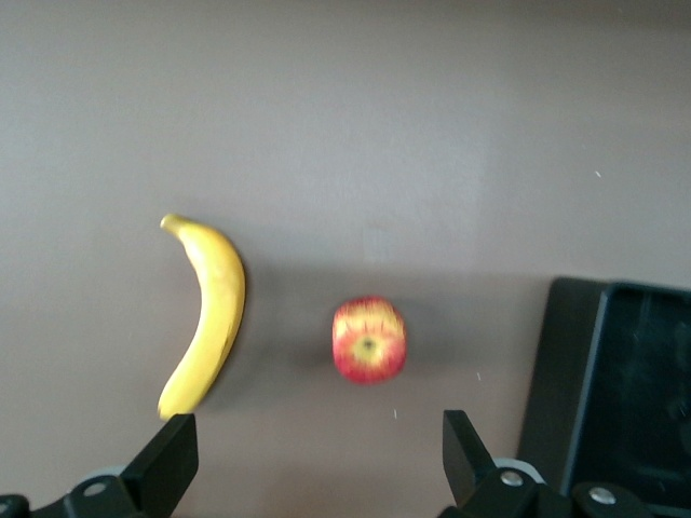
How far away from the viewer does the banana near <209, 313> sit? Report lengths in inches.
It's 15 inches away.
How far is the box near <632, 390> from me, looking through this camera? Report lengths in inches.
It's 16 inches away.
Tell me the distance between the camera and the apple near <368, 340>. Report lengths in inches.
14 inches, roughly.
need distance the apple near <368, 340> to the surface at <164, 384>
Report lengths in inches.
About 9 inches.
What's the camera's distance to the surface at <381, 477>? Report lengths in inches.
Estimated at 16 inches.
